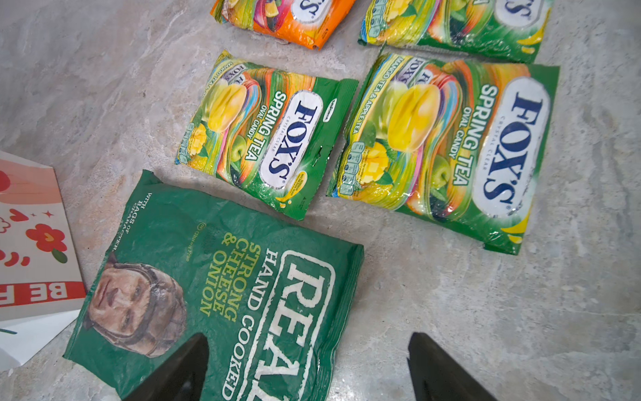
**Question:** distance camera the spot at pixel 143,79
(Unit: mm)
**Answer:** Roughly 311 mm.

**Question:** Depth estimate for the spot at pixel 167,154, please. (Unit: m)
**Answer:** Roughly 0.271 m.

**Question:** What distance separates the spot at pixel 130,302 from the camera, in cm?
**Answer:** Roughly 19.7 cm.

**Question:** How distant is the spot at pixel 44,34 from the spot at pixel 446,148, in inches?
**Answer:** Roughly 25.9 in.

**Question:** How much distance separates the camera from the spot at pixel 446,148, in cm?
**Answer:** Roughly 18.9 cm.

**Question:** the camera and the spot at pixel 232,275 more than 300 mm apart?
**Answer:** No.

